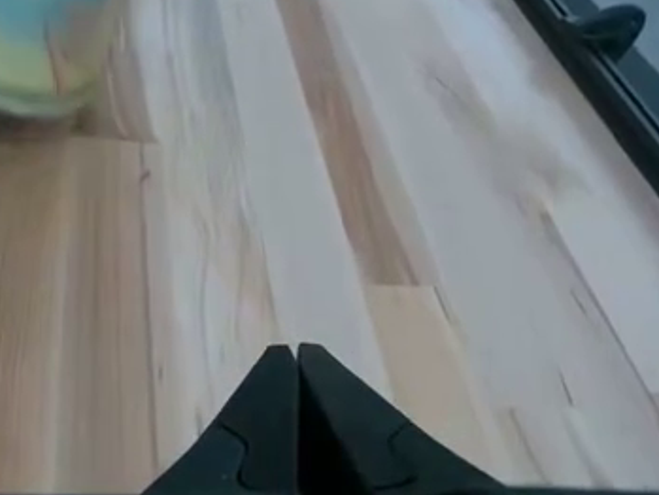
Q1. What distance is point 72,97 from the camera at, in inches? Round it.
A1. 11 inches

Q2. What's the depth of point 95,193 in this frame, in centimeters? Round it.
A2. 27 centimeters

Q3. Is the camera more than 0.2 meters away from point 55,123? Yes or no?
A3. yes

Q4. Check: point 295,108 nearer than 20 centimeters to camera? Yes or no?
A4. no

